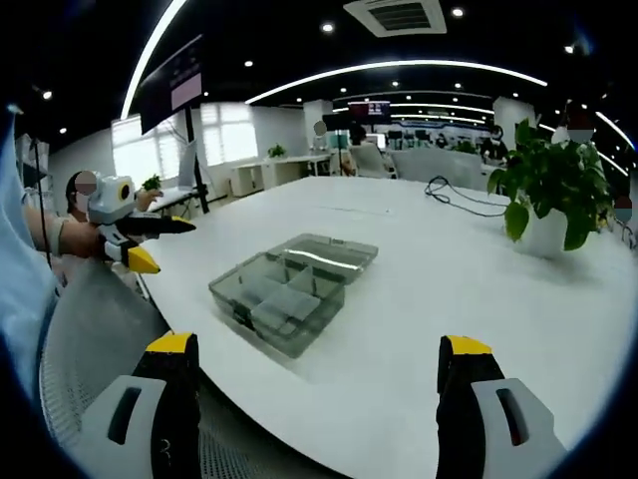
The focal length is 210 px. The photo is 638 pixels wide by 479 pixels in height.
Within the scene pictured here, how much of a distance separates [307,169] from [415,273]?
4.32 m

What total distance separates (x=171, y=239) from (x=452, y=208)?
960 millimetres

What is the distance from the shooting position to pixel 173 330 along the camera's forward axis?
0.790ft

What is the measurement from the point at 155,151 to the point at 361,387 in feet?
16.53

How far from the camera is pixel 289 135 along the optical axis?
5654 millimetres

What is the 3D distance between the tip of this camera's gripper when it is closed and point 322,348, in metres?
0.11

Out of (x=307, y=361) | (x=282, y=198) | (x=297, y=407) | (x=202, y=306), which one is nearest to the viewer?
(x=297, y=407)

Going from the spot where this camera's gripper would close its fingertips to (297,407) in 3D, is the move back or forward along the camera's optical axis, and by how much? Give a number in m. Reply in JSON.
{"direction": "forward", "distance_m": 0.028}

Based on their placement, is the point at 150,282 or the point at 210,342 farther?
the point at 150,282

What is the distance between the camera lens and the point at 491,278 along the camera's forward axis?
27.4cm

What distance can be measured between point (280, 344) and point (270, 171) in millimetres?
3963

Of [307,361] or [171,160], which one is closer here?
[307,361]

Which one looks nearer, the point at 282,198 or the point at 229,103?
the point at 282,198

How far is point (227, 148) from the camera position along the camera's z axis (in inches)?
175.04

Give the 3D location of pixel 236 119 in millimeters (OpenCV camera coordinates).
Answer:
(-2100, -3158, 4389)

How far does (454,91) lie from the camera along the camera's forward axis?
3.23m

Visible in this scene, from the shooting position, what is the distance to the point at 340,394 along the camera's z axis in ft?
0.54

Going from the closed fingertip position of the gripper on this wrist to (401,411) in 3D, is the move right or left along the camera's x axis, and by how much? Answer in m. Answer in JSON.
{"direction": "right", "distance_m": 0.070}

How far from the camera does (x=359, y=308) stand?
273 millimetres

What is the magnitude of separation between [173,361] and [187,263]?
0.44m

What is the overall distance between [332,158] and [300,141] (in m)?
2.61

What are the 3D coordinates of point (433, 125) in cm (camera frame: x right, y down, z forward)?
(323.0, -337.3, 468.3)

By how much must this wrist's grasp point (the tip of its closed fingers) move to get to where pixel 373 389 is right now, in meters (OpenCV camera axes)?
(0.048, 0.079, 0.039)

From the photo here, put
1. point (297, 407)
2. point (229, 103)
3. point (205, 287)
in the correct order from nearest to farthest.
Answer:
point (297, 407), point (205, 287), point (229, 103)

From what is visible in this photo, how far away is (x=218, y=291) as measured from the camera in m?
0.28

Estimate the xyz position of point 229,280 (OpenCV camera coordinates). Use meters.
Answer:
(-0.135, 0.056, 0.295)

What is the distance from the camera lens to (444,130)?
458.0 cm
